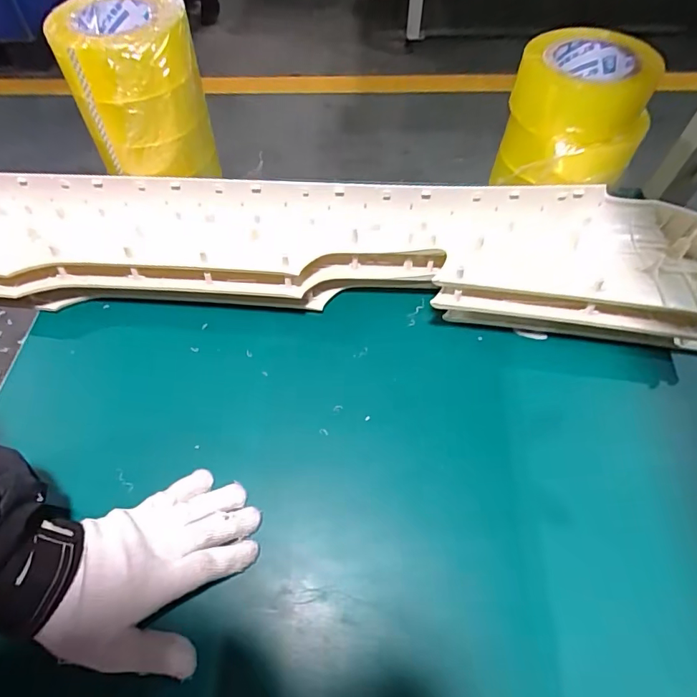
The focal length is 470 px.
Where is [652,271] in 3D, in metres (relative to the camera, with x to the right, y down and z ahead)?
(0.295, -0.076, 0.494)

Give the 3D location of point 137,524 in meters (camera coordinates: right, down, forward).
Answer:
(-0.181, 0.150, 0.385)

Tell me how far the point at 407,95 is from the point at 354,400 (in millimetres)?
1997

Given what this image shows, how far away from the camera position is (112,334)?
1.753ft

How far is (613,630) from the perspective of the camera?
419 mm

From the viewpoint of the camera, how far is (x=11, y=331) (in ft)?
4.817

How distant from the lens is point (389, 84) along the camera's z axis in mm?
2072

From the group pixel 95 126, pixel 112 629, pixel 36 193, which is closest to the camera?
pixel 112 629

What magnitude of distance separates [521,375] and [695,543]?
19.9 centimetres

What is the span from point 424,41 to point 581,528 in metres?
2.246

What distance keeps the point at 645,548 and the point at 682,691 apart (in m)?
0.104

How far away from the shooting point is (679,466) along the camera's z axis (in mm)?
460

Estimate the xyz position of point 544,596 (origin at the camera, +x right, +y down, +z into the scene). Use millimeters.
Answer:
(171, 220, 433)

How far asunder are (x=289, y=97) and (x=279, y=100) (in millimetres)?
68

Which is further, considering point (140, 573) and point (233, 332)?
point (233, 332)

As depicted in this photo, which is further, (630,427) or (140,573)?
(630,427)

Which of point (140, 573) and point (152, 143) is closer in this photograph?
point (140, 573)

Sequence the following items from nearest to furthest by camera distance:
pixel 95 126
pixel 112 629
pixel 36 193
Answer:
pixel 112 629 → pixel 95 126 → pixel 36 193

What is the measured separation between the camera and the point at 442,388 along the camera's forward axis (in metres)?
0.506

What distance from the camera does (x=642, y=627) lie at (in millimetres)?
417

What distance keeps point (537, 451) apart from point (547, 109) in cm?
33.4

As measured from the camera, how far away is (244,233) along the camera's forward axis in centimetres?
53.6

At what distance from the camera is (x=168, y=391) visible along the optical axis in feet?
1.647
